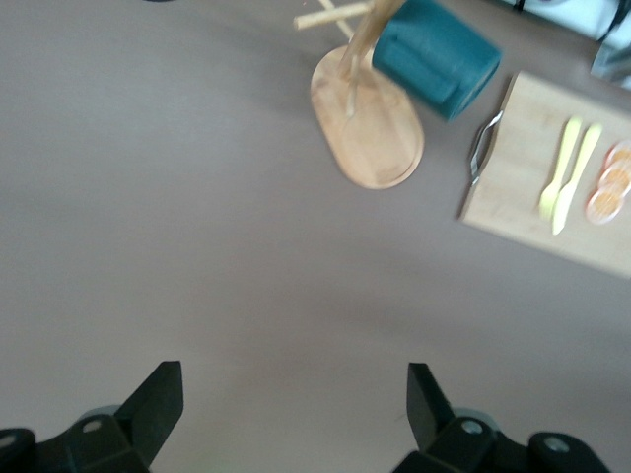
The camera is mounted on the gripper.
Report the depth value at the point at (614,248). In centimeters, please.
The camera is 64.2 cm from the point at (614,248).
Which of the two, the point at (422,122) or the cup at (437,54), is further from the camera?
My answer is the point at (422,122).
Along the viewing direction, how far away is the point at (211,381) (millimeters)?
It's roughly 628 mm from the lens.
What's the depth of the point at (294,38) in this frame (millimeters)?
That's 558 mm.
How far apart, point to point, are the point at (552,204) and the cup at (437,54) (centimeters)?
~41.0 cm
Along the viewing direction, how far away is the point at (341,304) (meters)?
Depth: 0.629 m.
